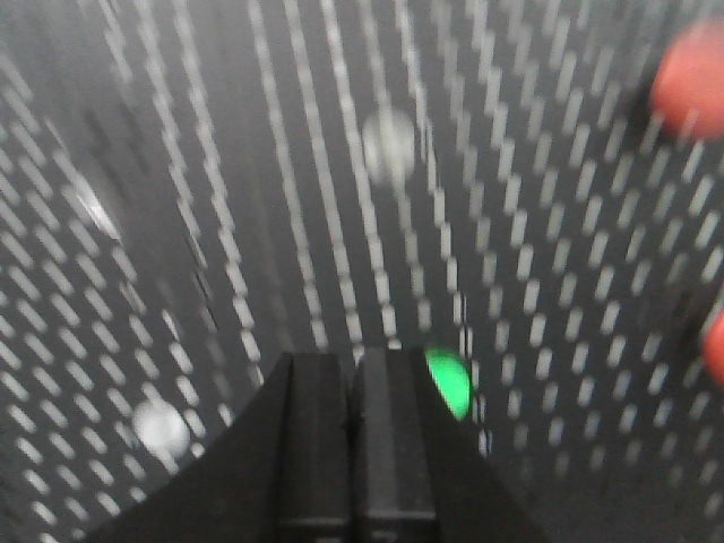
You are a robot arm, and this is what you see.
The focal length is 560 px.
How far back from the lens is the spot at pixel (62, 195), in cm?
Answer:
The spot at pixel (62, 195) has a depth from the camera of 24.0 centimeters.
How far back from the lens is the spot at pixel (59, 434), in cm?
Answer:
The spot at pixel (59, 434) has a depth from the camera of 25.8 centimeters.
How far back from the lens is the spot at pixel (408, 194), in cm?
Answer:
The spot at pixel (408, 194) has a depth from the camera of 24.1 centimeters.
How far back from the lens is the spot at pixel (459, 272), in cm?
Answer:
The spot at pixel (459, 272) has a depth from the camera of 24.4 centimeters.
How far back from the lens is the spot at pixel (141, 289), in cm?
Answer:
The spot at pixel (141, 289) has a depth from the camera of 25.1 centimeters.
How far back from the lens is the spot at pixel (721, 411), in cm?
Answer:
The spot at pixel (721, 411) has a depth from the camera of 25.0 centimeters.
